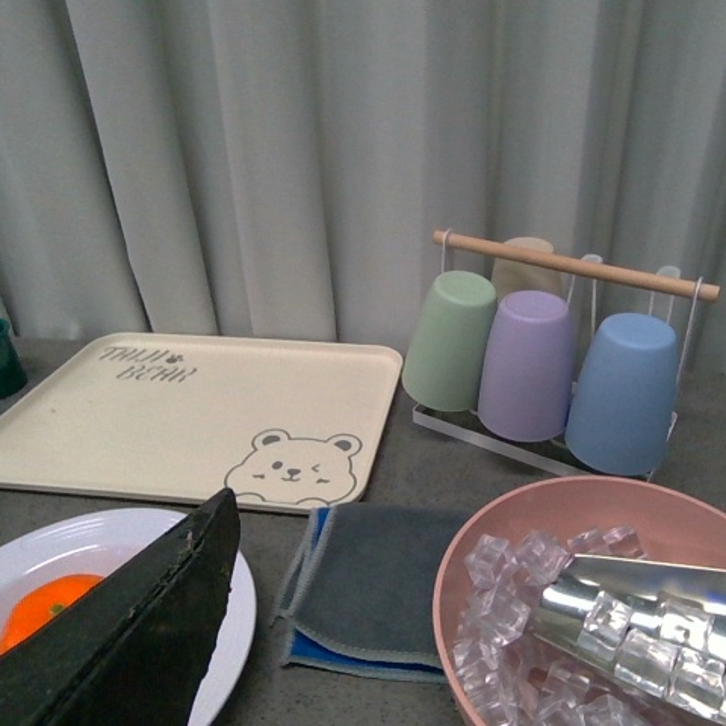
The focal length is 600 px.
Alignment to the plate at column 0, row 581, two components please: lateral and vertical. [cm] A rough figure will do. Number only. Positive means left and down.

(30, 26)

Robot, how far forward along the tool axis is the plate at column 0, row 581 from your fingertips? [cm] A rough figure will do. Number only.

20

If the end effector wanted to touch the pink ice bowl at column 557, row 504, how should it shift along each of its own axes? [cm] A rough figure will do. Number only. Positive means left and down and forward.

(-8, 20, 21)

